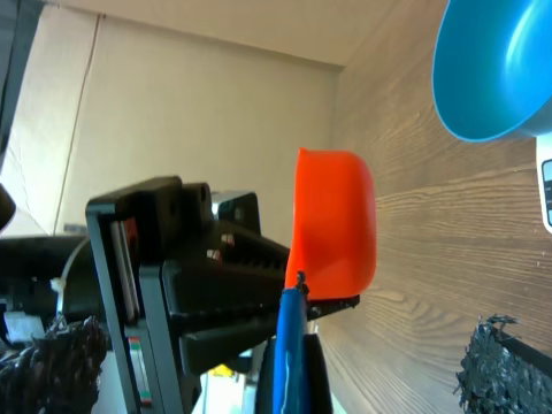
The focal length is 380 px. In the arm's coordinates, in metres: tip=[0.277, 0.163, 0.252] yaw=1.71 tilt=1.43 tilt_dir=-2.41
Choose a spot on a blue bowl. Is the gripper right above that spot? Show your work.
Blue bowl: at (536, 59)
Going straight down, the gripper lands: right of the image
Offset right in the image ≈ -0.054 m
Offset up in the image ≈ 0.253 m
Image right, in the arm's axes = (cos(yaw), sin(yaw)) = (cos(1.71), sin(1.71)) = (-0.139, 0.990)
Image up, in the arm's axes = (-sin(yaw), cos(yaw)) = (-0.990, -0.139)
Move = offset right · image right + offset up · image up = -0.054 · (-0.139, 0.990) + 0.253 · (-0.990, -0.139) = (-0.243, -0.089) m
New position = tip + move = (0.277, 0.163) + (-0.243, -0.089) = (0.034, 0.074) m
Length of the move = √((-0.243)² + (-0.089)²) = 0.259 m
Lined up (within 0.02 m)? 0.259 ≥ 0.02, so no
